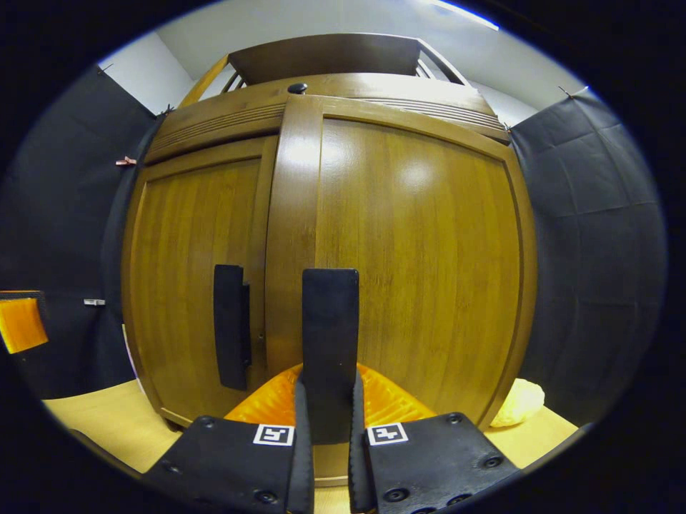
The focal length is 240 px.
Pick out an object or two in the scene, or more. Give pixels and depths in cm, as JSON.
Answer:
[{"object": "door panel", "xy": [426, 271], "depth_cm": 22.0}]

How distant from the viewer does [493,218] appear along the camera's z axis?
9.17 inches

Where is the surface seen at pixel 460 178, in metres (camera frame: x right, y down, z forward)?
(0.140, -0.104, 0.232)

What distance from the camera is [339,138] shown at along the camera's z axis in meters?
0.22

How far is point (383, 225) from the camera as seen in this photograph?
0.22 metres

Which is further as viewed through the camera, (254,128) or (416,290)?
(254,128)

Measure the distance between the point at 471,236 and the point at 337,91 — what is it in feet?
1.00

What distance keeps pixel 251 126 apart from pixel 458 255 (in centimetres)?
33.5

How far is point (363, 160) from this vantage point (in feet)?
0.72

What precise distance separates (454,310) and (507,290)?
0.09 metres

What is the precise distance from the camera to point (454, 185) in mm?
230

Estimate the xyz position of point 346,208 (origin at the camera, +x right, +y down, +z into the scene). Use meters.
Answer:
(0.003, -0.052, 0.212)

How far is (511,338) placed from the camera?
0.737 ft

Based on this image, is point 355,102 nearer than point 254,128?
Yes

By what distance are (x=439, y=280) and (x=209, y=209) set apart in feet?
0.94

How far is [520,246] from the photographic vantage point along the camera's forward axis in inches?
9.18

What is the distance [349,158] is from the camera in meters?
0.22
